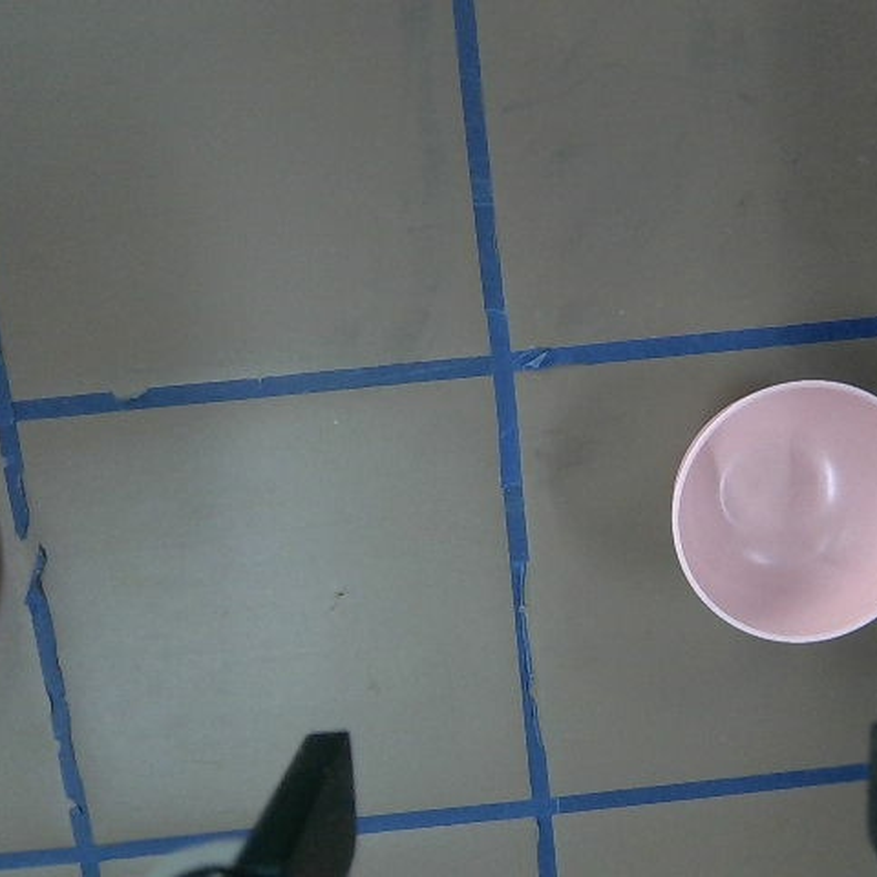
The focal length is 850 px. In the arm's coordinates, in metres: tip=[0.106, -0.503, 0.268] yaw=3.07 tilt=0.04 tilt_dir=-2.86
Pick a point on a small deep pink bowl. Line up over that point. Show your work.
Small deep pink bowl: pixel (804, 494)
Going straight down, the gripper lands at: (549, 509)
Offset right in the picture: about 0.129 m
Offset up in the picture: about 0.004 m
Picture right, in the arm's axes = (cos(yaw), sin(yaw)) = (cos(3.07), sin(3.07)) = (-0.997, 0.072)
Picture up, in the arm's axes = (-sin(yaw), cos(yaw)) = (-0.072, -0.997)
Move = offset right * picture right + offset up * picture up = 0.129 * (-0.997, 0.072) + 0.004 * (-0.072, -0.997) = (-0.129, 0.005) m
New position = tip + move = (0.106, -0.503) + (-0.129, 0.005) = (-0.023, -0.498) m
Distance to move = sqrt((-0.129)^2 + 0.005^2) = 0.129 m
Already lined up (within 0.02 m)? 0.129 >= 0.02, so no
